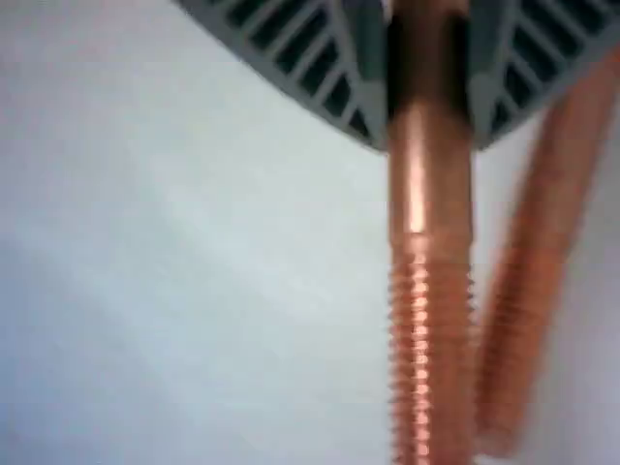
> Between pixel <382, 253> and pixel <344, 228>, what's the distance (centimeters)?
Roughly 1.9cm in a straight line.
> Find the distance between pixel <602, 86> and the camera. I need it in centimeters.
I'd estimate 13.1cm.
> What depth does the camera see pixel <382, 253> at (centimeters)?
Pixel <382, 253> sits about 16.2cm away.
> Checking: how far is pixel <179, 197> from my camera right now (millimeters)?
139mm, roughly.
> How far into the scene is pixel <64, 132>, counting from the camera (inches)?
Its depth is about 4.9in.
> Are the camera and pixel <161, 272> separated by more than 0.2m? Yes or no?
No.
